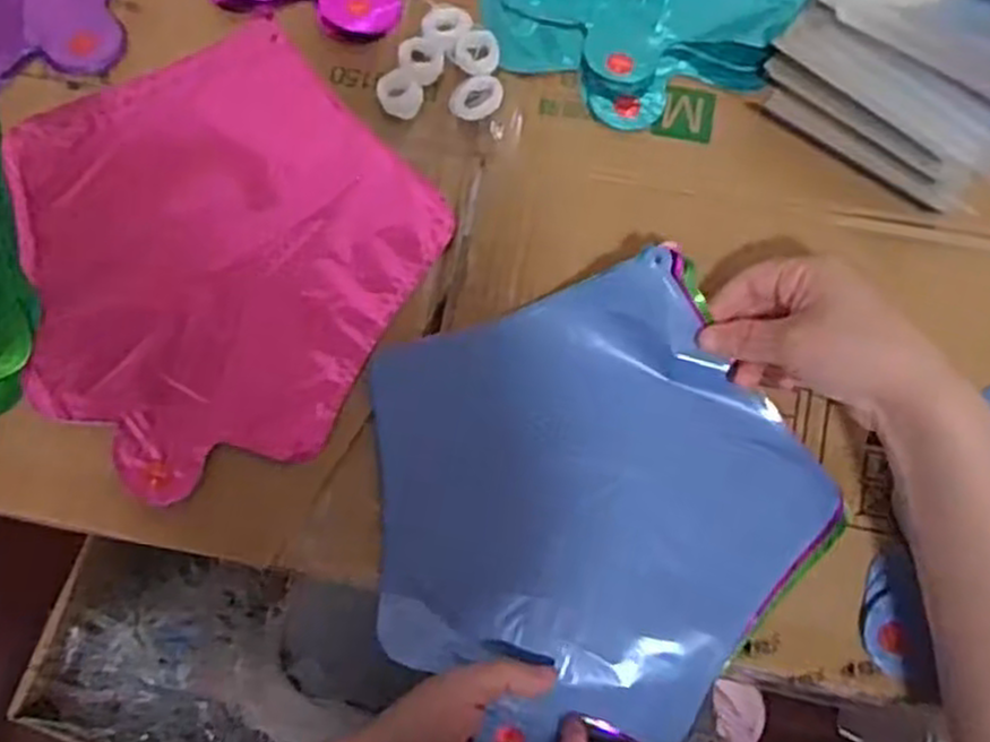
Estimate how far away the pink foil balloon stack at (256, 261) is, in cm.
47.6
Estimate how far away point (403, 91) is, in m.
0.484
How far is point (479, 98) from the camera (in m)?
0.479
